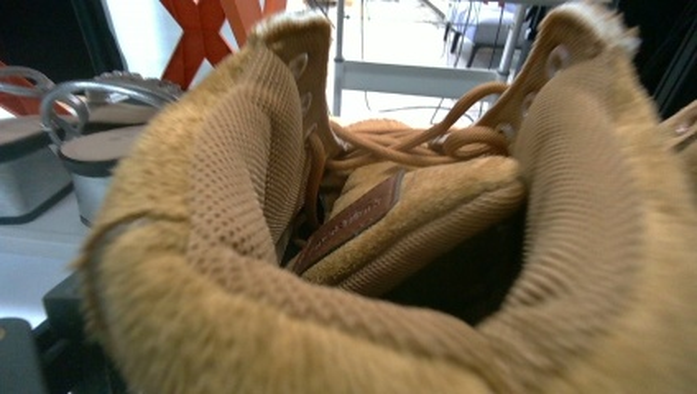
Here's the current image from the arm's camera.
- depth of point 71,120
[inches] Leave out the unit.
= 9.6
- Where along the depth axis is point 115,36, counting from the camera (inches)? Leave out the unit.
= 59.1
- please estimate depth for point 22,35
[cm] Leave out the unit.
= 114.8
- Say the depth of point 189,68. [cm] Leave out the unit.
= 40.2
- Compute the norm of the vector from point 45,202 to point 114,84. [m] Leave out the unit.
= 0.105
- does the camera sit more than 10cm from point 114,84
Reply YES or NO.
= YES
